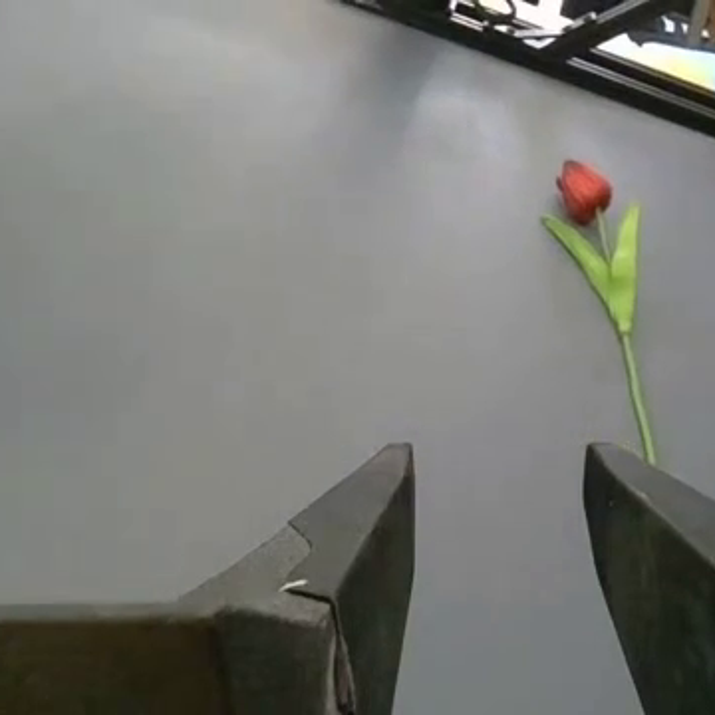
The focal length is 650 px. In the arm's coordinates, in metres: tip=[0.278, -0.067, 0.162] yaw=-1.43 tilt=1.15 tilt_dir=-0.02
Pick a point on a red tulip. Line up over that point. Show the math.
Red tulip: at (588, 193)
Where the gripper would land: below the image
Error right in the image ≈ 0.143 m
Error up in the image ≈ 0.354 m
Image right, in the arm's axes = (cos(yaw), sin(yaw)) = (cos(-1.43), sin(-1.43)) = (0.140, -0.990)
Image up, in the arm's axes = (-sin(yaw), cos(yaw)) = (0.990, 0.140)
Move = error right · image right + error up · image up = 0.143 · (0.140, -0.990) + 0.354 · (0.990, 0.140) = (0.370, -0.092) m
New position = tip + move = (0.278, -0.067) + (0.370, -0.092) = (0.648, -0.159) m
Length of the move = √(0.370² + (-0.092)²) = 0.381 m
Lined up before the move (within 0.02 m)? 0.381 ≥ 0.02, so no
